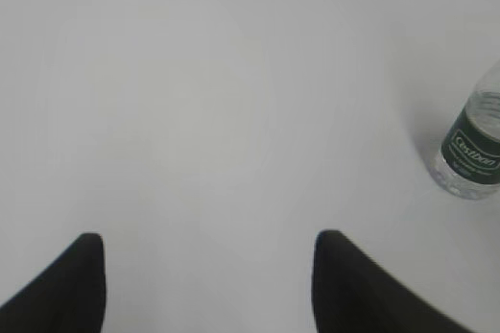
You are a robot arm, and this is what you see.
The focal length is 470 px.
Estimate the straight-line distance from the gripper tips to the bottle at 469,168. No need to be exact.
It's 353 millimetres.
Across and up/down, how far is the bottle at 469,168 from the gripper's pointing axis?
It's 219 millimetres to the right and 97 millimetres down in the gripper's frame.
